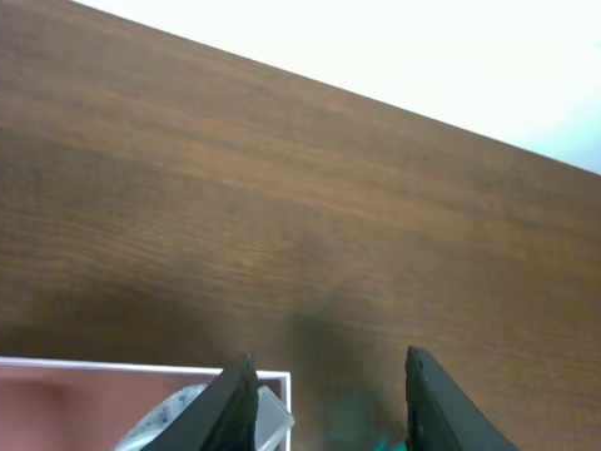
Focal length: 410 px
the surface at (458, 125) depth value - 44 centimeters
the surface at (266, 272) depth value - 30 centimeters
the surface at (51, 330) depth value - 25 centimeters
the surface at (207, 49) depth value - 39 centimeters
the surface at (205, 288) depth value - 29 centimeters
